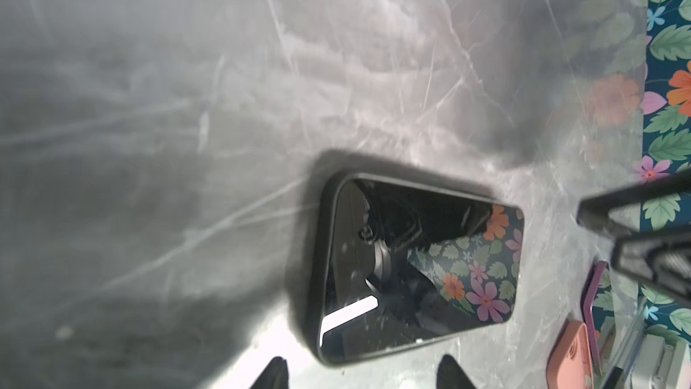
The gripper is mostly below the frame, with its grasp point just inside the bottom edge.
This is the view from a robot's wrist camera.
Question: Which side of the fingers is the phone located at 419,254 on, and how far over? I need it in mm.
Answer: It comes to 27 mm right.

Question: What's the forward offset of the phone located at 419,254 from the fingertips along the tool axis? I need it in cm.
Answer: That'd be 5.7 cm.

